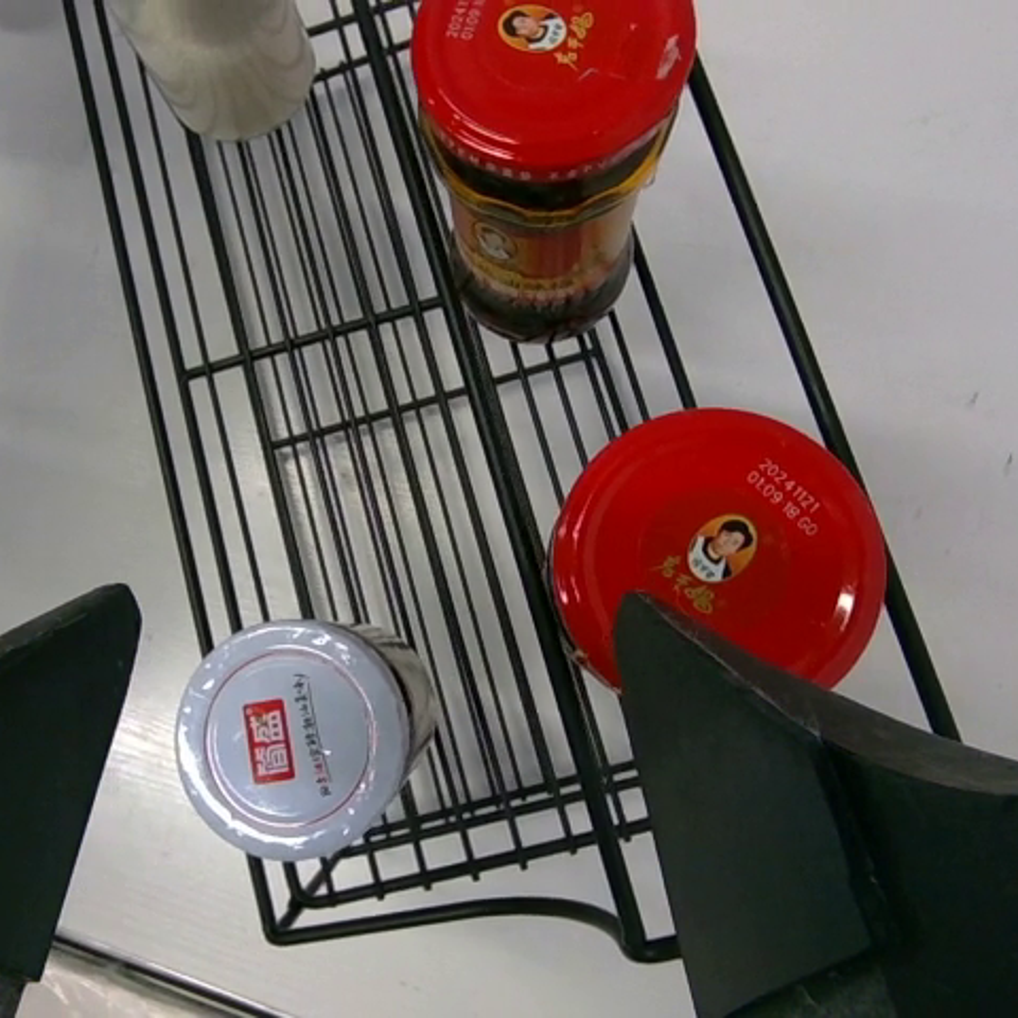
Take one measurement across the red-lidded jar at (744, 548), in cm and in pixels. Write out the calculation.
Real size ≈ 6.6 cm
Opposite edges: (550, 550), (883, 547)
Size in pixels = √((883 − 550)² + (550 − 547)²) = 333 px
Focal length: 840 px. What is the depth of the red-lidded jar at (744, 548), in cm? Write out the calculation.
Depth = focal length × real size ÷ size in pixels = 840 × 6.6 ÷ 333 = 16.6 cm
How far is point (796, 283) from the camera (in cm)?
45.0
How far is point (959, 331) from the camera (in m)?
0.435
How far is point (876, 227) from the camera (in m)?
0.449
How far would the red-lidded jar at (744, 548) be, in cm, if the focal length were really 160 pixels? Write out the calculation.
Depth = focal length × real size ÷ size in pixels = 160 × 6.6 ÷ 333 = 3.2 cm
